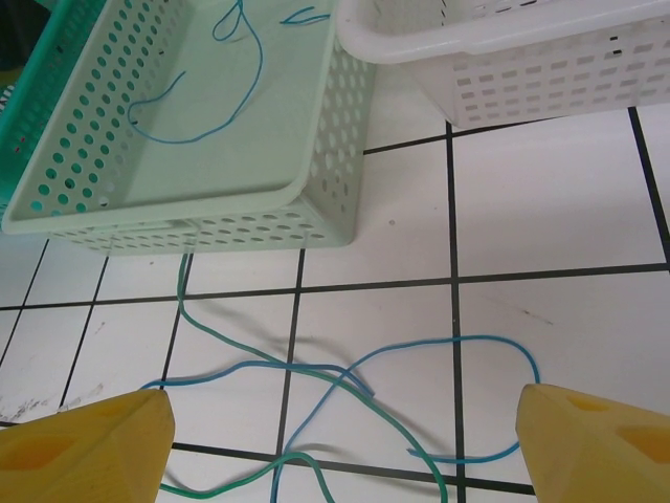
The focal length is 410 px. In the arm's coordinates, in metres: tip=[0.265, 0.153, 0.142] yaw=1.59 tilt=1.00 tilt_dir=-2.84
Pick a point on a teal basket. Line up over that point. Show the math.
Teal basket: pixel (24, 117)
Going straight down, the gripper lands at: (453, 440)
Offset right in the picture ≈ -0.287 m
Offset up in the picture ≈ 0.244 m
Picture right, in the arm's axes = (cos(yaw), sin(yaw)) = (cos(1.59), sin(1.59)) = (-0.019, 1.000)
Picture up, in the arm's axes = (-sin(yaw), cos(yaw)) = (-1.000, -0.019)
Move = offset right × picture right + offset up × picture up = -0.287 × (-0.019, 1.000) + 0.244 × (-1.000, -0.019) = (-0.239, -0.292) m
Goal = tip + move = (0.265, 0.153) + (-0.239, -0.292) = (0.026, -0.139) m
Distance to move = √((-0.239)² + (-0.292)²) = 0.377 m
Lined up to begin with (within 0.02 m)? 0.377 ≥ 0.02, so no
